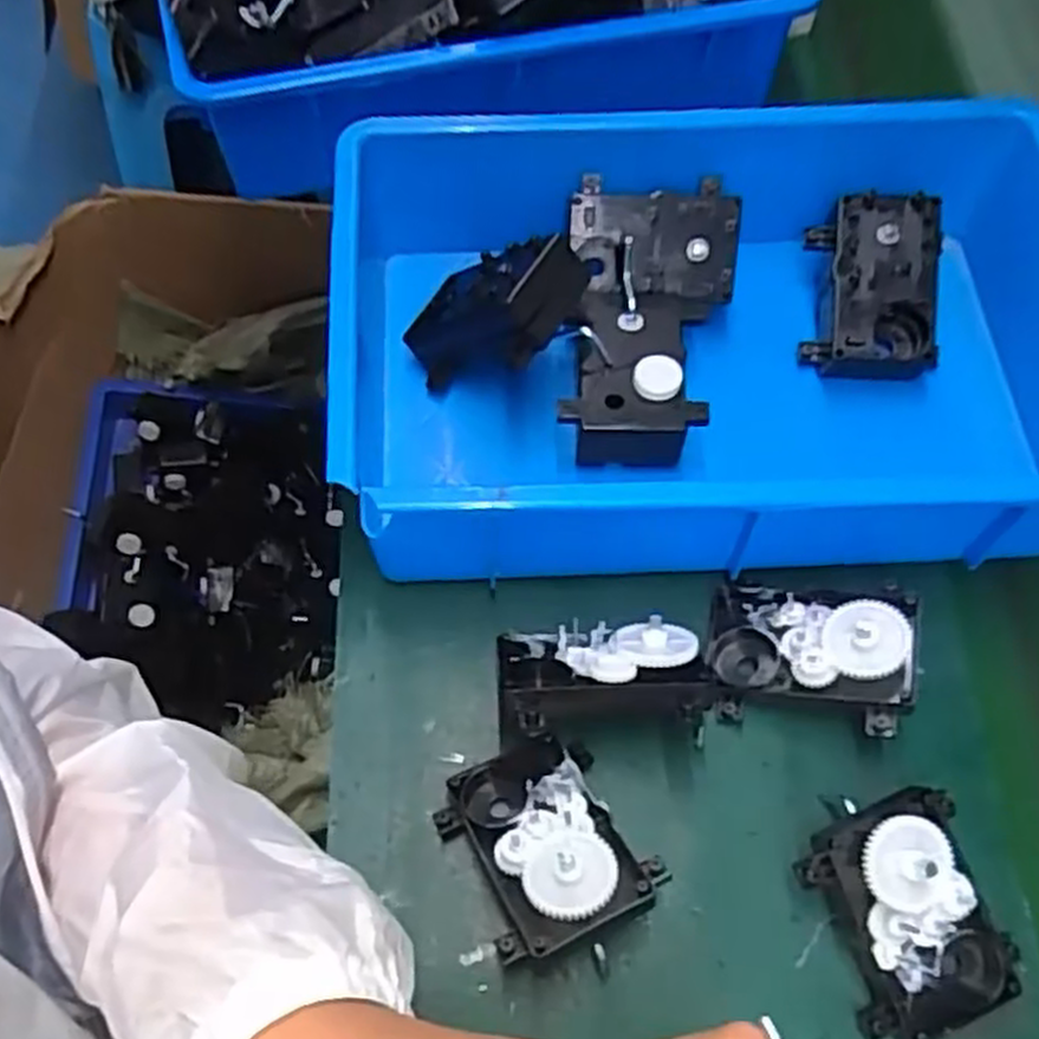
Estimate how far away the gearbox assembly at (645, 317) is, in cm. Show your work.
Opposite edges: (656, 190), (645, 467)
Physical span ≈ 16.7 cm
Span in pixels = √((656 − 645)² + (467 − 190)²) = 277 px
Focal length ≈ 910 px
Distance from the camera = focal length × physical span / span in pixels = 910 × 16.7 / 277 = 54.9 cm
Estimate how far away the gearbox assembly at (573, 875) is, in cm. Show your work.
Opposite edges: (497, 754), (599, 947)
Physical span ≈ 10.2 cm
Span in pixels = √((599 − 497)² + (947 − 754)²) = 218 px
Distance from the camera = focal length × physical span / span in pixels = 910 × 10.2 / 218 = 42.6 cm
